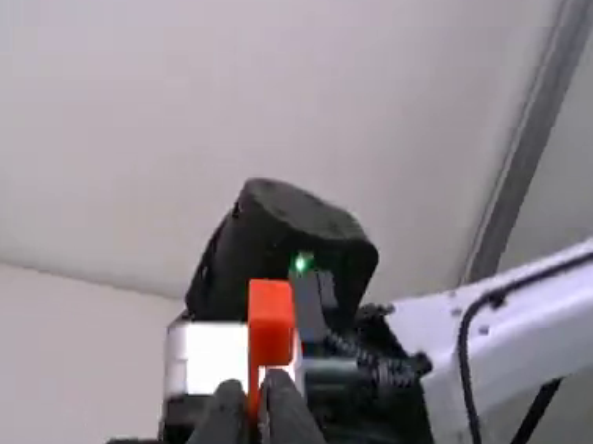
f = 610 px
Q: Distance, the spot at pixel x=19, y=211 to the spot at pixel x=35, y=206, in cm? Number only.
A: 2.8
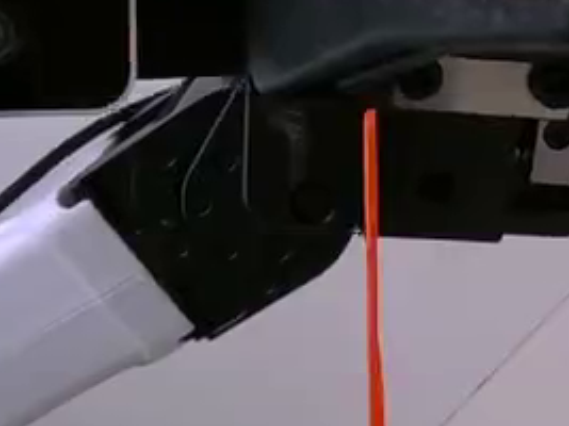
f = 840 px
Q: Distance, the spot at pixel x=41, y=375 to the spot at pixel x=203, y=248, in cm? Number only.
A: 6.9
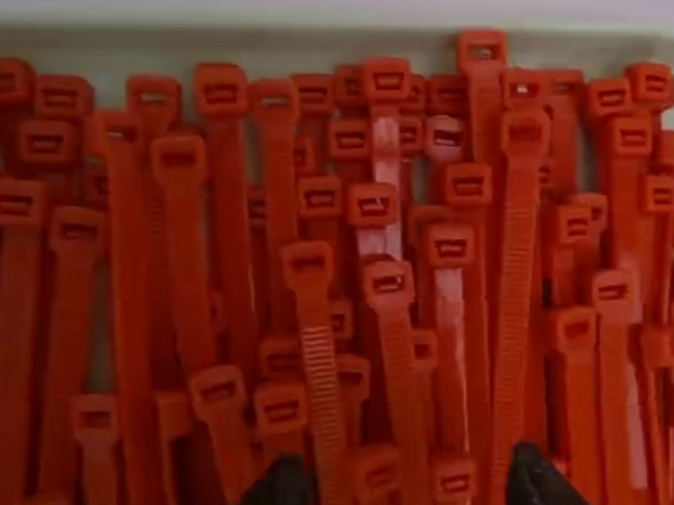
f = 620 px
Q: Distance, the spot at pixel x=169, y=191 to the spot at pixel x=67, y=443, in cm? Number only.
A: 4.8
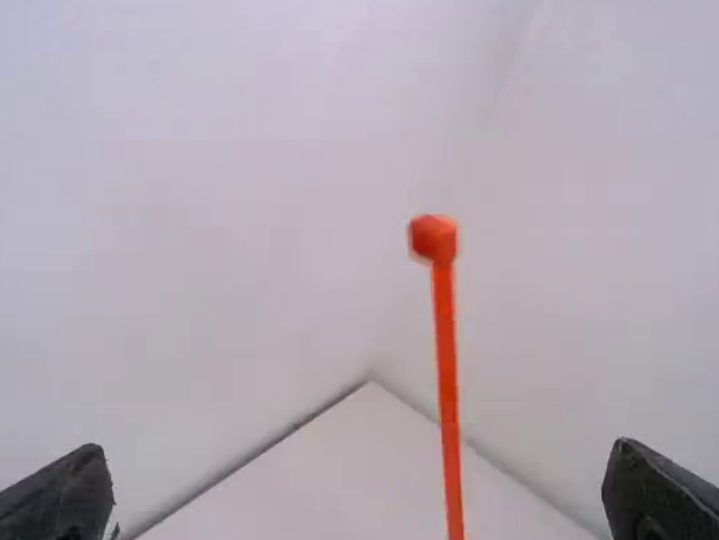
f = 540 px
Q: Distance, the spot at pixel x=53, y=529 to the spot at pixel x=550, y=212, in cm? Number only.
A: 87.4
